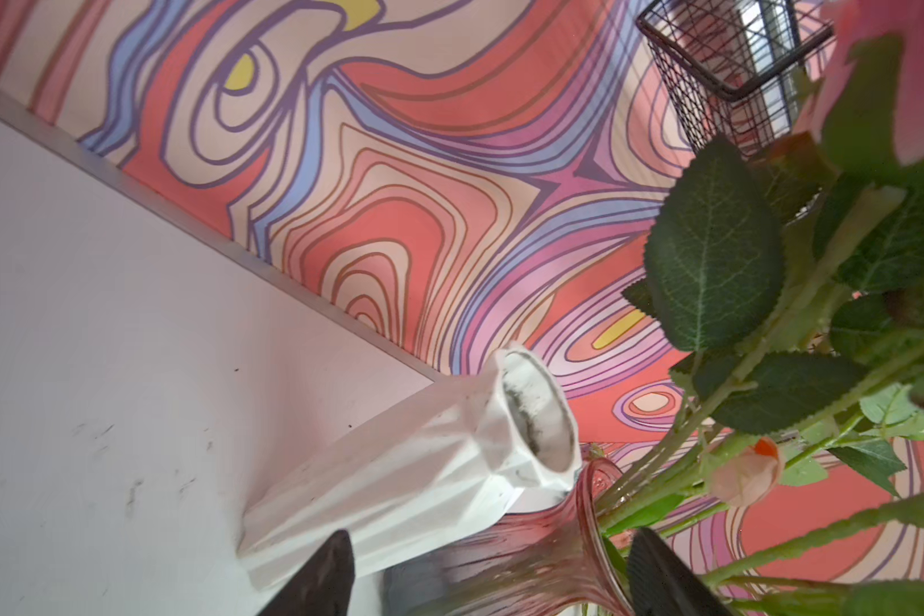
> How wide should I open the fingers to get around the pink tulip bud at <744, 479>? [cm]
roughly 2.5 centimeters
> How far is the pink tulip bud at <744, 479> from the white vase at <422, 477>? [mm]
roughly 161 millimeters
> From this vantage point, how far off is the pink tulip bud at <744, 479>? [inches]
roughly 7.6 inches
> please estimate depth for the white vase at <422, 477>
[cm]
roughly 18.2 centimeters
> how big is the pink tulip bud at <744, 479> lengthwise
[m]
roughly 0.036 meters
